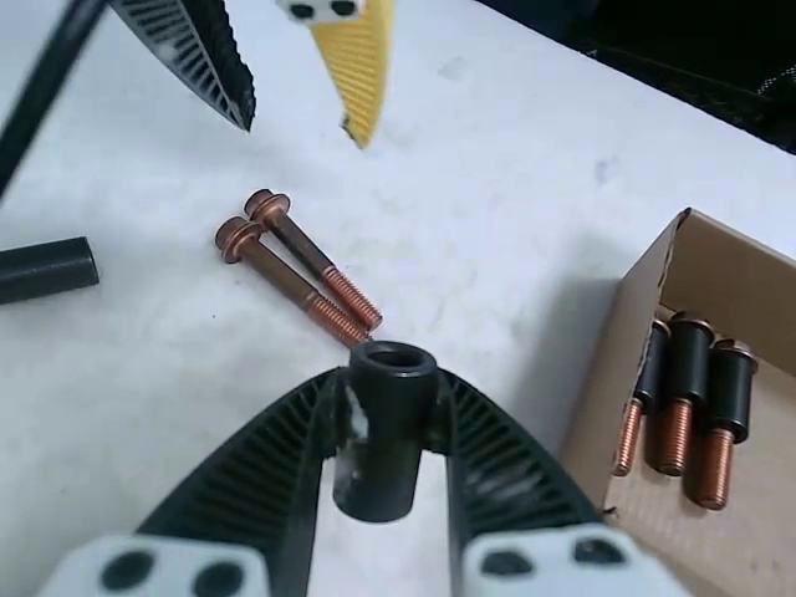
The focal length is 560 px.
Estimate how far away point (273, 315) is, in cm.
21.8
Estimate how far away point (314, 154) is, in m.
0.28
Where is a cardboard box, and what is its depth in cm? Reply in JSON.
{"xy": [649, 290], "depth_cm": 21.6}
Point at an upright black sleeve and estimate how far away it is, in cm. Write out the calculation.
Pixel: (383, 435)
Edge pixels: (392, 341), (392, 521)
Size in the image = 521 - 341 = 180 px
True size ~ 4.2 cm
Depth = focal length * true size / size in the image = 560 * 4.2 / 180 = 13.1 cm
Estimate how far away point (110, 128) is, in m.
0.26
